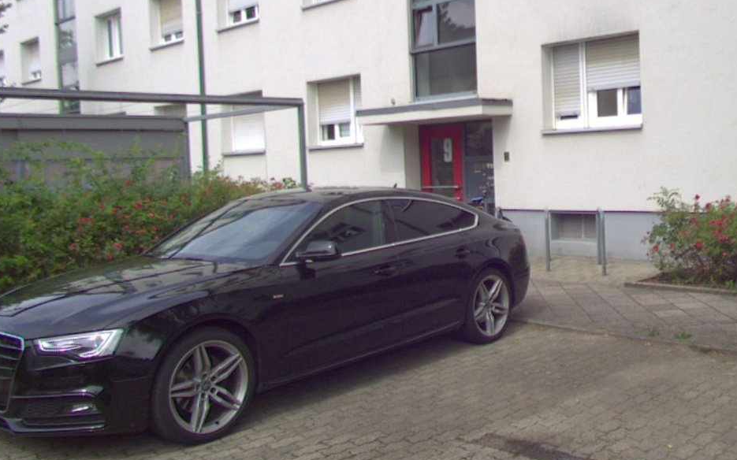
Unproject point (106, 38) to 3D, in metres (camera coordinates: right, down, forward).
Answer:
(-7.50, -5.45, 24.19)

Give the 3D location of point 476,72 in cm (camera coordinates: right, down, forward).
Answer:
(177, -250, 1258)

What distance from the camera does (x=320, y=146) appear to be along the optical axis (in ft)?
54.3

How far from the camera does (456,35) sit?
49.7ft

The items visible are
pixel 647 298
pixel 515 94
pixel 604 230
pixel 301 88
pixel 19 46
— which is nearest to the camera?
pixel 647 298

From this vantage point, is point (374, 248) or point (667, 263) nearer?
point (374, 248)

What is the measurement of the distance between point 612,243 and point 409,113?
404cm

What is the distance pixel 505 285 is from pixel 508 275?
0.14m

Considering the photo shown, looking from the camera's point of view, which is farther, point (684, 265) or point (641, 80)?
point (641, 80)

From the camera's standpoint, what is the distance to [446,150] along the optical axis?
1497cm

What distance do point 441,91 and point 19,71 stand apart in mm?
19420

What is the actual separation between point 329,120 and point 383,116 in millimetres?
2885

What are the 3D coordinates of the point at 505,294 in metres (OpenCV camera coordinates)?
(1.23, 0.56, 6.92)

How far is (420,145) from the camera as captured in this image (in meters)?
14.5

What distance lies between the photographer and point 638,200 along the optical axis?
34.6 ft

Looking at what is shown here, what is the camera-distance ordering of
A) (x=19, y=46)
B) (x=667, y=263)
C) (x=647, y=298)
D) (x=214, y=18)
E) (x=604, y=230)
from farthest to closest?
(x=19, y=46) > (x=214, y=18) > (x=667, y=263) > (x=604, y=230) > (x=647, y=298)

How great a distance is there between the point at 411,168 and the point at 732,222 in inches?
274

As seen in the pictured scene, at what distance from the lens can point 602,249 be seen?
9.52m

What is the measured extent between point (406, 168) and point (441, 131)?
95 cm

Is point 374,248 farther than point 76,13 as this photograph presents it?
No

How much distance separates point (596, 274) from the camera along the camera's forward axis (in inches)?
409

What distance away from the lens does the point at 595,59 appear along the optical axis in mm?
11228

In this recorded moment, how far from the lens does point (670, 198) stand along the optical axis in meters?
10.1
